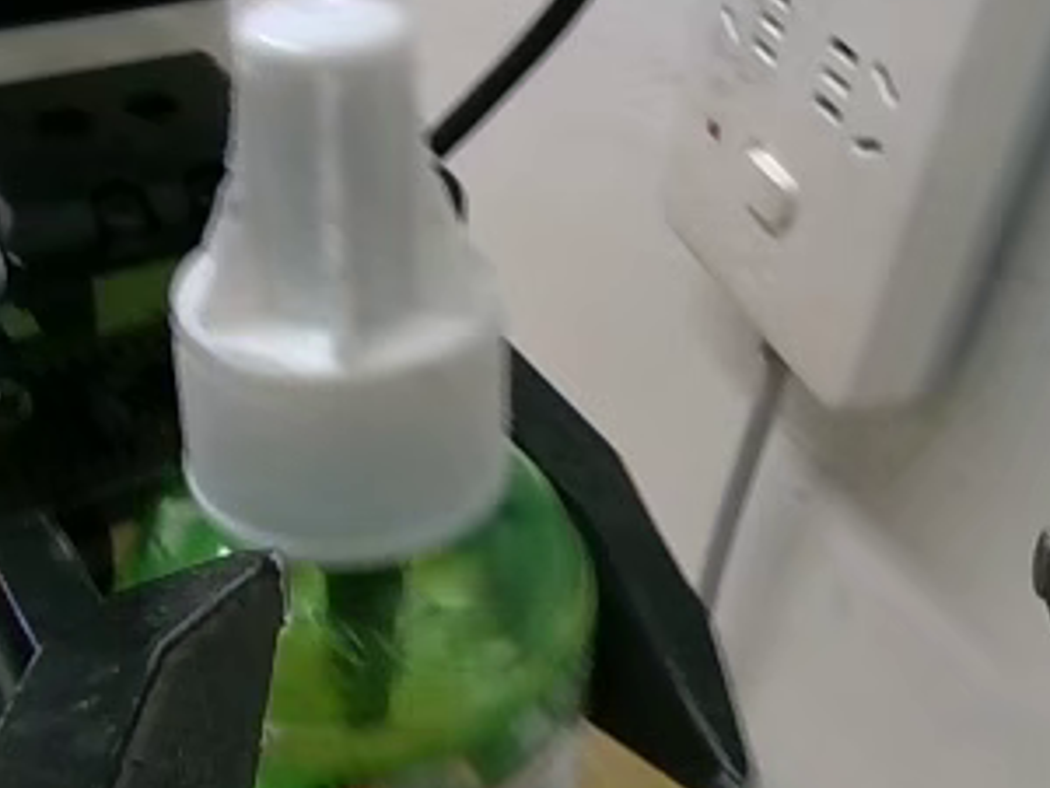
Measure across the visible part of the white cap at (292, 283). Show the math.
Actual size ≈ 2.6 cm
Edge pixels: (173, 295), (483, 265)
Size in the image = √((483 − 173)² + (295 − 265)²) = 311 px
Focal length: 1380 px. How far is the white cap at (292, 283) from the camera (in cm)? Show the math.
Depth = focal length × actual size / size in the image = 1380 × 2.6 / 311 = 11.5 cm
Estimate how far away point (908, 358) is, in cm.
29.6
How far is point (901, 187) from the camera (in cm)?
26.4
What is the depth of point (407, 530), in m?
0.122
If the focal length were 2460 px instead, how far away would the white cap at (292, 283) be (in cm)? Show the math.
Depth = focal length × actual size / size in the image = 2460 × 2.6 / 311 = 20.6 cm
